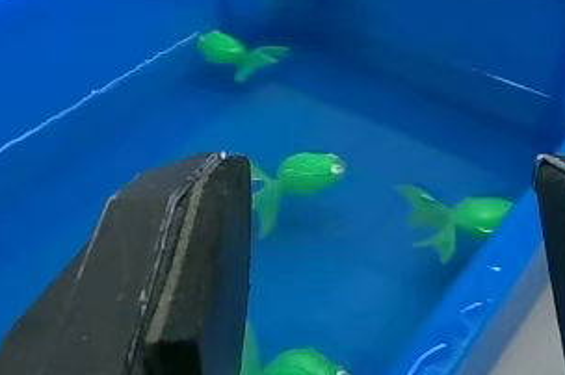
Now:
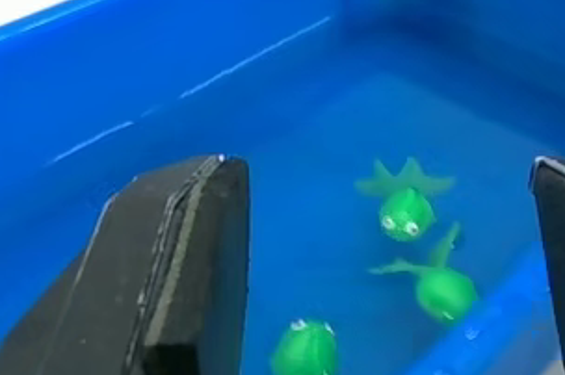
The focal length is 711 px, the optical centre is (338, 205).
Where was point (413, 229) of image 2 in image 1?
moved
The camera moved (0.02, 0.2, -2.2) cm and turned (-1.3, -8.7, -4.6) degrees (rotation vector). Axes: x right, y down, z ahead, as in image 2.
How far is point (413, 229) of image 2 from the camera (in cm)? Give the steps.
Same point in image 1: it moved, so can't triangulate
Estimated depth ≈ 23.6 cm
